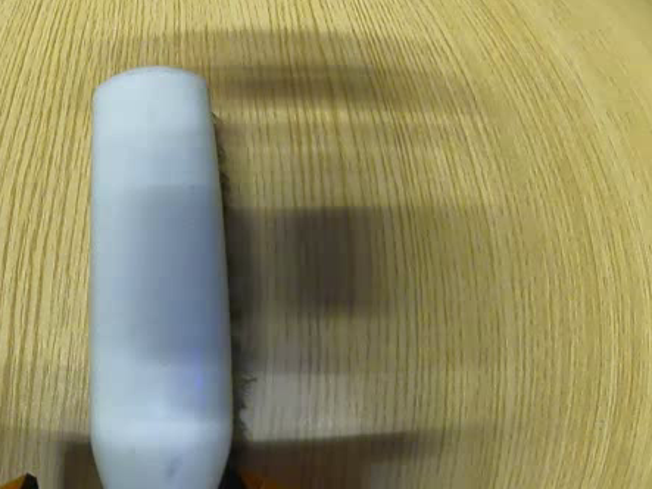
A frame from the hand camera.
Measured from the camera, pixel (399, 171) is 156 mm away.
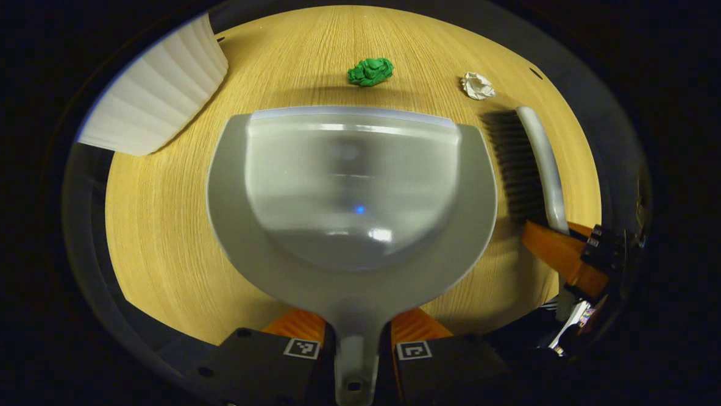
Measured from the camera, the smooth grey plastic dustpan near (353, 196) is 143 mm away.
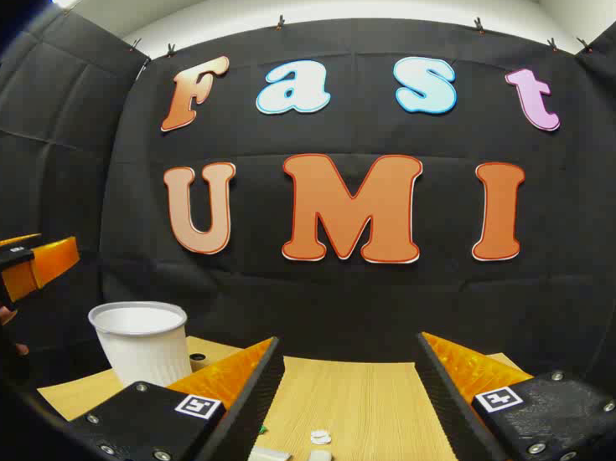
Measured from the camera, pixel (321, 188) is 660 mm away.
